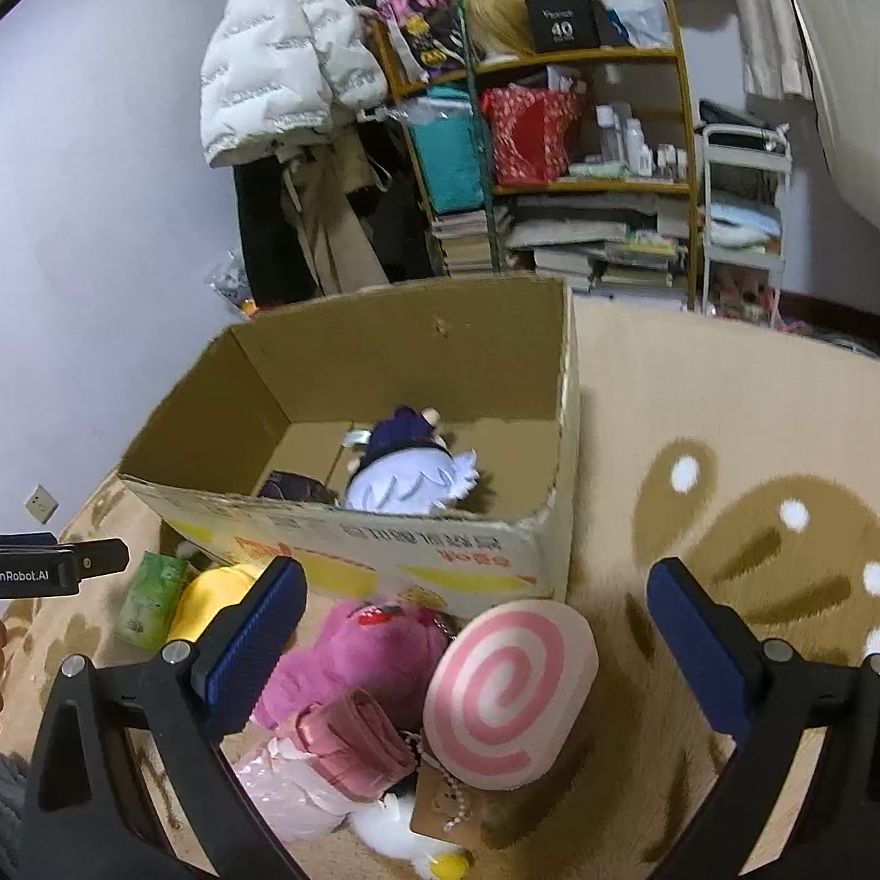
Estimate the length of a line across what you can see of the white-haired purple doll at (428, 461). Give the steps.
Real span: about 6.5 cm
Opposite edges: (361, 456), (475, 466)
Span in the image = sqrt((475 - 361)^2 + (466 - 456)^2) = 114 px
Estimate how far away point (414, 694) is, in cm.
16.0
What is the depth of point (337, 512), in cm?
13.3
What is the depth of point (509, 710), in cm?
12.8
